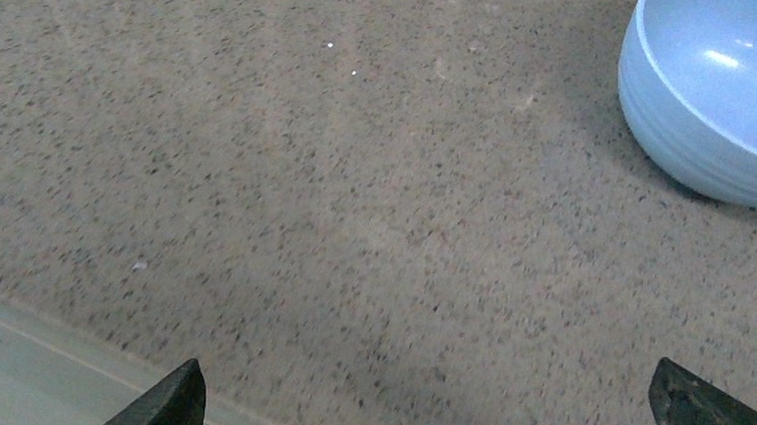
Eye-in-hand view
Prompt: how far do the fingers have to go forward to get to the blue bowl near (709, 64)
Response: Along the tool axis, the blue bowl near (709, 64) sits beyond the tool tip by 0.232 m.

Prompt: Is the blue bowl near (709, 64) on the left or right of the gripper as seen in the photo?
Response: The blue bowl near (709, 64) lies to the gripper's right.

